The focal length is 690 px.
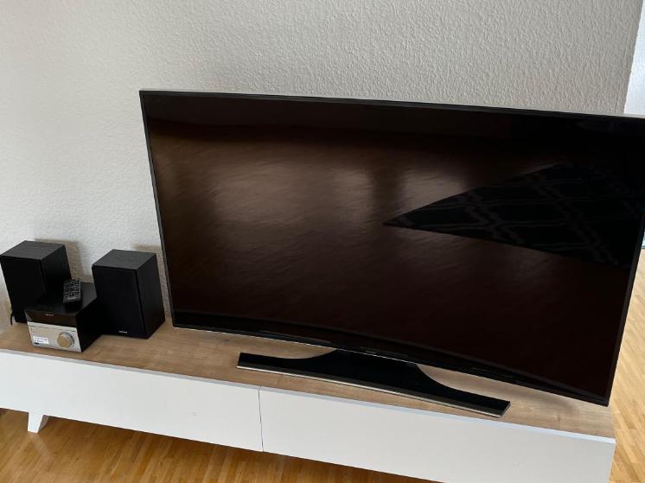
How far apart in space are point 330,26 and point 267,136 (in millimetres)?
412

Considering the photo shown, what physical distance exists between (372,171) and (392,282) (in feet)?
1.05

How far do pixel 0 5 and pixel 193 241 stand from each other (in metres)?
0.95

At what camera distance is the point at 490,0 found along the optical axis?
6.12 ft

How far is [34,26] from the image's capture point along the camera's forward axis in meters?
2.15

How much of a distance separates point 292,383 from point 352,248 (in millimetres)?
451

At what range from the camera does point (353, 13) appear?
1.95m

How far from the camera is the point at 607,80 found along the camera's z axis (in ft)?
6.19

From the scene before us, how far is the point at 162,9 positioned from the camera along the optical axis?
206 cm

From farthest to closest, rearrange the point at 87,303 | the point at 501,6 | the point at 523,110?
the point at 87,303
the point at 501,6
the point at 523,110

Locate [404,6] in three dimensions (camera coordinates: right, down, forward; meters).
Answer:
(0.22, -0.64, 1.92)

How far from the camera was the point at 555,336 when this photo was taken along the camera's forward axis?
177cm

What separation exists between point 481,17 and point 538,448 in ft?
3.81

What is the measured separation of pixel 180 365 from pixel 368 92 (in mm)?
997

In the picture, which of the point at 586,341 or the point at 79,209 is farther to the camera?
the point at 79,209

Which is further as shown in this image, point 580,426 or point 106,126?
point 106,126

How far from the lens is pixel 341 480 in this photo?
2.12 meters

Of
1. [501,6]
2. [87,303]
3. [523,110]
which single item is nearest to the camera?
[523,110]

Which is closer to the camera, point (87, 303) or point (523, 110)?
point (523, 110)

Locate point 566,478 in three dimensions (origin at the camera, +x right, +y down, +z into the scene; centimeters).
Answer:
(65, 63, 182)

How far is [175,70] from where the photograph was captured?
83.7 inches

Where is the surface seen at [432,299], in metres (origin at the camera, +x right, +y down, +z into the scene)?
(0.30, 0.16, 1.85)

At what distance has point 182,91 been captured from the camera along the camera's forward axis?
1.89m
